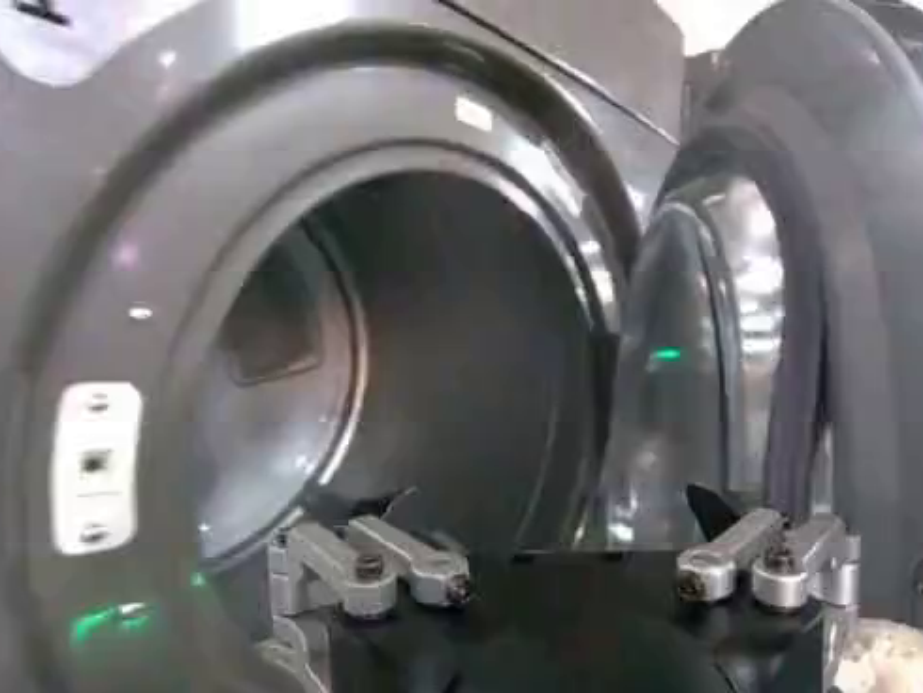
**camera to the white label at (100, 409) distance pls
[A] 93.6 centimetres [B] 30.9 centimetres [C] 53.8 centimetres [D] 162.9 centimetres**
[B] 30.9 centimetres

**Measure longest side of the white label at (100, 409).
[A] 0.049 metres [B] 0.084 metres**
[B] 0.084 metres

